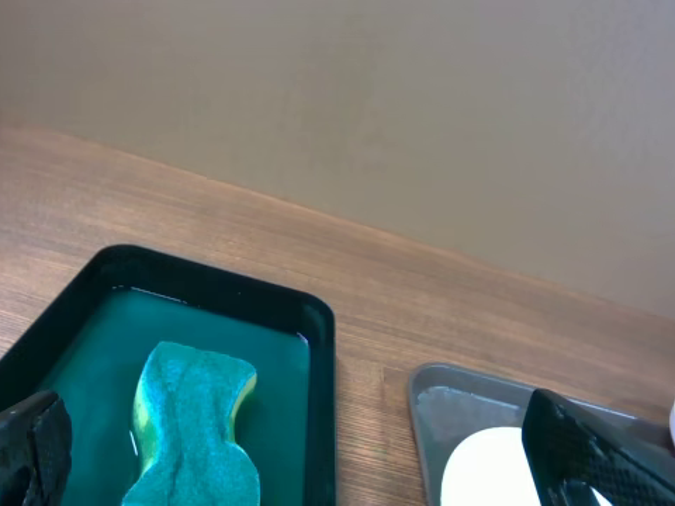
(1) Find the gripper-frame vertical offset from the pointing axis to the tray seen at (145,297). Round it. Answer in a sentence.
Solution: The up/down move of the end effector in its own frame that lines it up with the tray seen at (145,297) is 12cm down.
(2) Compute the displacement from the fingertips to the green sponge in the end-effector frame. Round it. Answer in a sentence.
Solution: The fingertips need to go 5cm left, 12cm down and 8cm forward.
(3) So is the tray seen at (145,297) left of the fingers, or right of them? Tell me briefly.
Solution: Confirmed: left.
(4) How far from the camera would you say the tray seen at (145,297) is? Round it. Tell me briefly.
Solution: Estimated at 37cm.
